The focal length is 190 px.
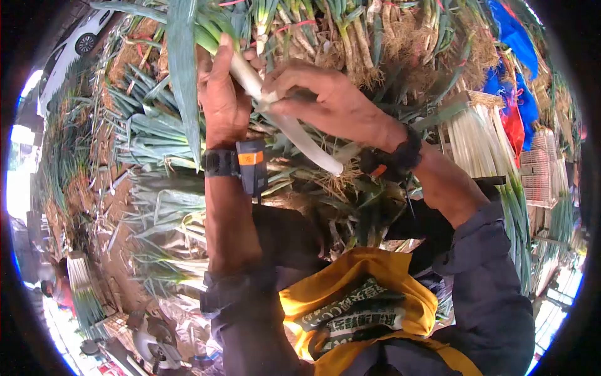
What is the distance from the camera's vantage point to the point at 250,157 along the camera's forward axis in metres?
0.231

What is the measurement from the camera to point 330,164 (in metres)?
0.378

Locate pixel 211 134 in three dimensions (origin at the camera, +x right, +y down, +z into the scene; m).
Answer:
(-0.120, -0.069, 0.232)

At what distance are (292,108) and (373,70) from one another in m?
0.539

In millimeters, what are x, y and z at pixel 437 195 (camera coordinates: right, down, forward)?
(201, 14, 235)

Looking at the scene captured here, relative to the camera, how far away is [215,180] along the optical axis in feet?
0.793

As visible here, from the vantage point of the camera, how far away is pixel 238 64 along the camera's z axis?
0.715 feet

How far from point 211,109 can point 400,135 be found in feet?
0.794

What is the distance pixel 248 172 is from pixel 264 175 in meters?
0.021

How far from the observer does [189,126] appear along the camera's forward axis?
274 mm

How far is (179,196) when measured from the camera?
0.659m

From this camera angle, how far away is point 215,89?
8.11 inches

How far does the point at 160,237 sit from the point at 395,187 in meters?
1.078

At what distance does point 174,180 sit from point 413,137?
99.8 cm

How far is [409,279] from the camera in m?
0.329

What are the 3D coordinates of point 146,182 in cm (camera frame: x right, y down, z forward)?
(-75.5, -1.8, 71.8)

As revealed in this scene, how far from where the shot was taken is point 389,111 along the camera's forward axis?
2.406ft
